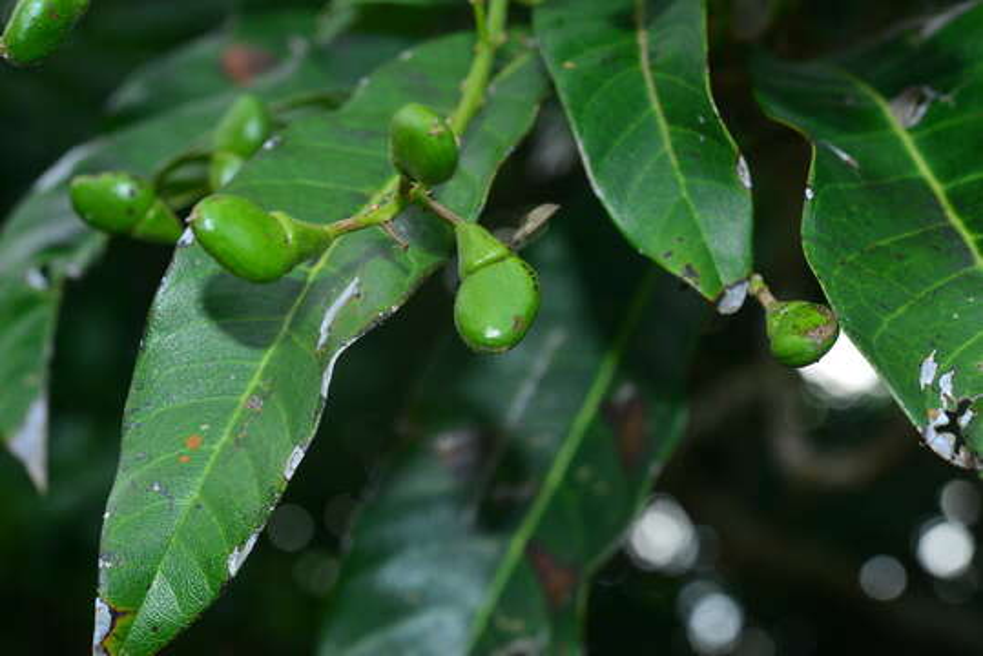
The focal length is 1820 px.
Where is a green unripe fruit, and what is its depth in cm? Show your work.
Position in the image: (254, 237)
Edge pixels: (190, 221), (323, 248)
Size in pixels = √((323 - 190)² + (248 - 221)²) = 136 px
Physical size ≈ 1.9 cm
Depth = focal length × physical size / size in pixels = 1820 × 1.9 / 136 = 25.4 cm
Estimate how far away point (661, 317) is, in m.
0.380
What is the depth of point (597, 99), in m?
0.292
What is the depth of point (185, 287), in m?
0.280
